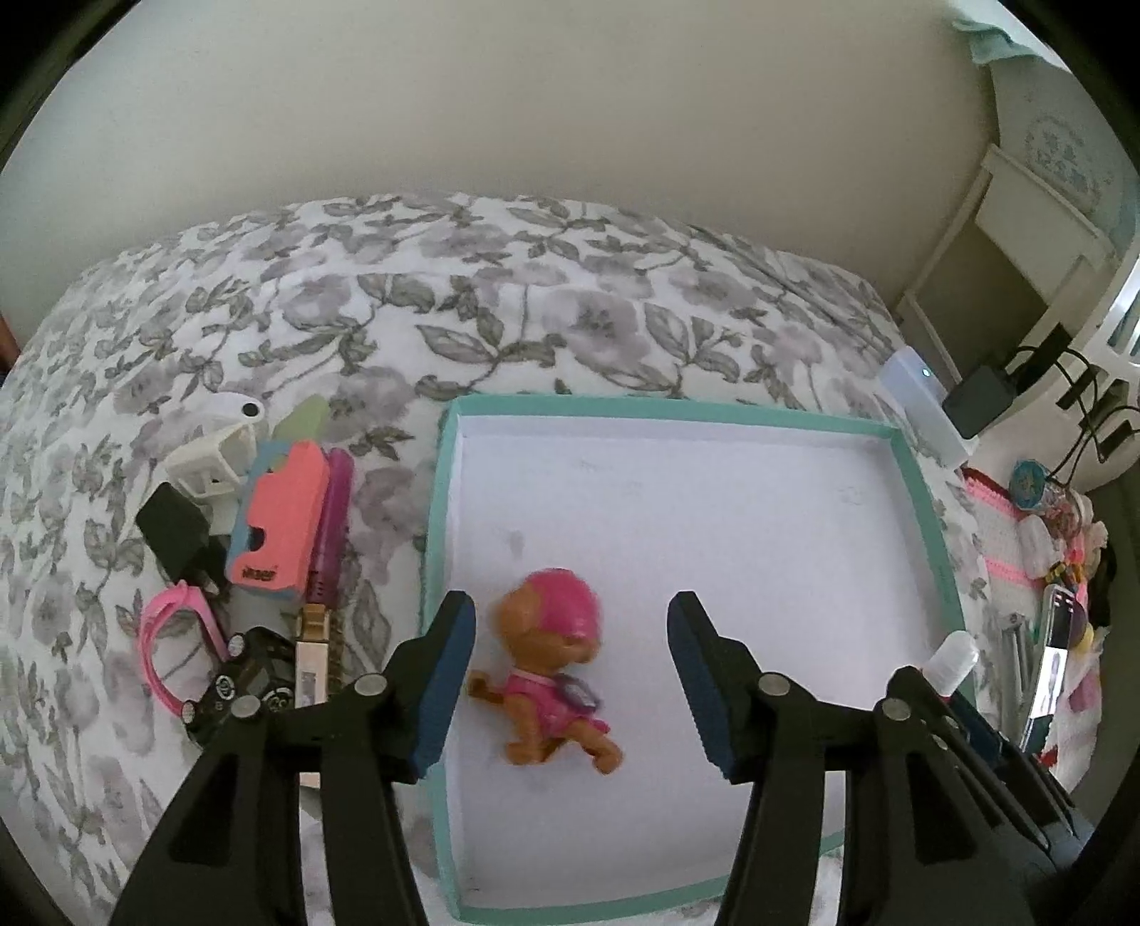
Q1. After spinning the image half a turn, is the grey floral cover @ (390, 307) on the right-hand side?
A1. yes

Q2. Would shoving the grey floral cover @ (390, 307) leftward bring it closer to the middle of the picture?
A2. no

